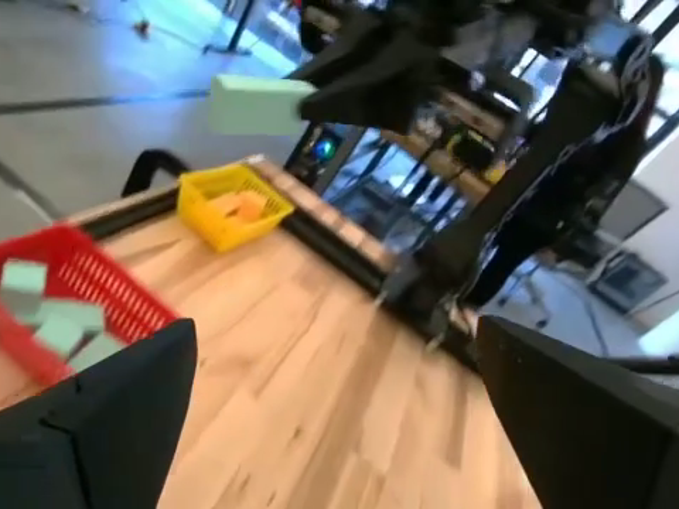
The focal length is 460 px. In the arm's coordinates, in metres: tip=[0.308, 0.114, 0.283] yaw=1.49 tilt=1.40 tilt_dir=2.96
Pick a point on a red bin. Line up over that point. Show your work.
Red bin: at (50, 304)
Going straight down, the gripper lands: below the picture
Gap right in the picture ≈ -0.111 m
Gap up in the picture ≈ 0.238 m
Picture right, in the arm's axes = (cos(yaw), sin(yaw)) = (cos(1.49), sin(1.49)) = (0.081, 0.997)
Picture up, in the arm's axes = (-sin(yaw), cos(yaw)) = (-0.997, 0.081)
Move = gap right * picture right + gap up * picture up = -0.111 * (0.081, 0.997) + 0.238 * (-0.997, 0.081) = (-0.246, -0.091) m
Target = tip + move = (0.308, 0.114) + (-0.246, -0.091) = (0.062, 0.023) m
Length of the move = sqrt((-0.246)^2 + (-0.091)^2) = 0.262 m
Lined up already (within 0.02 m)? 0.262 >= 0.02, so no
